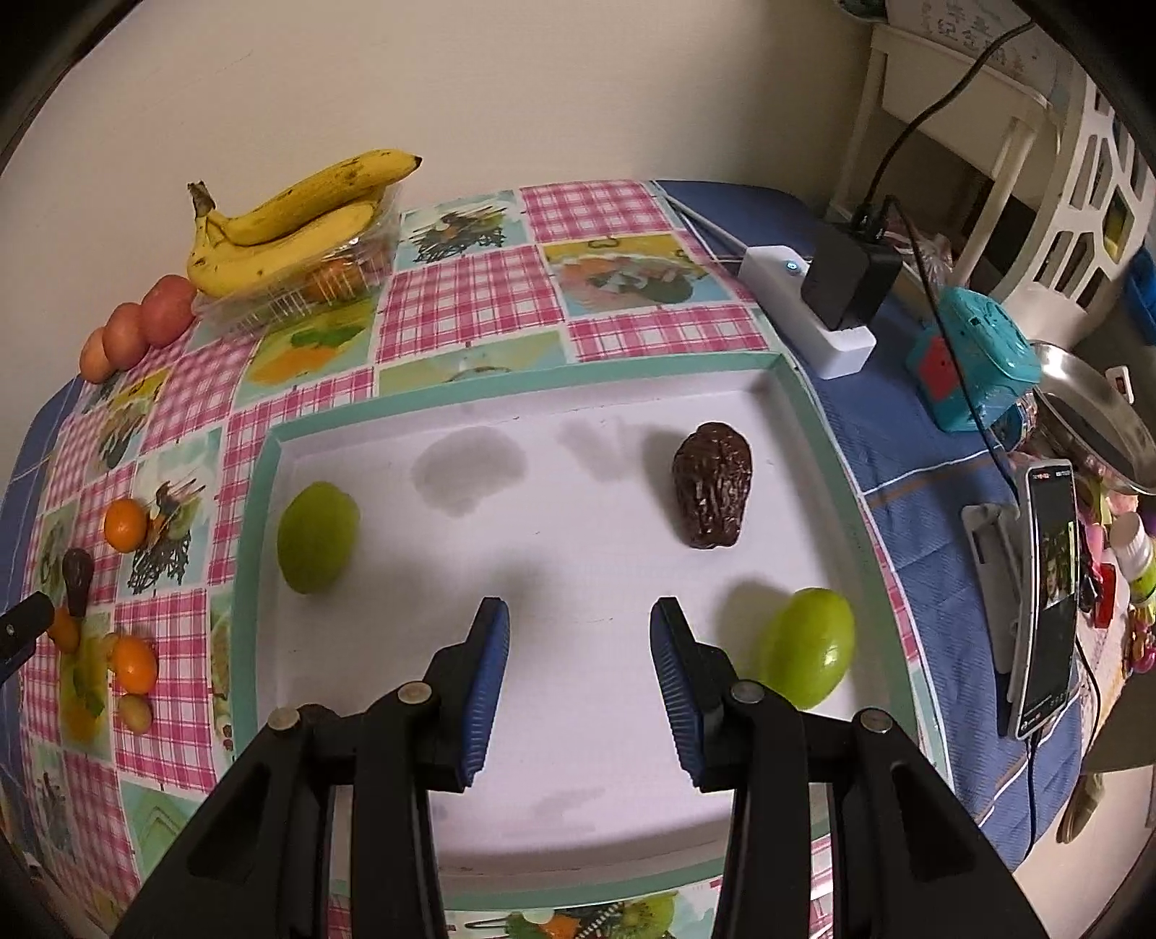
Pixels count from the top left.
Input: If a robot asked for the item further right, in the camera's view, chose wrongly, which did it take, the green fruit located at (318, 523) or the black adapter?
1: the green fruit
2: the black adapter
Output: 1
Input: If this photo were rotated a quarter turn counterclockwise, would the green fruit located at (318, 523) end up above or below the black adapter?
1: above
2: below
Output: 2
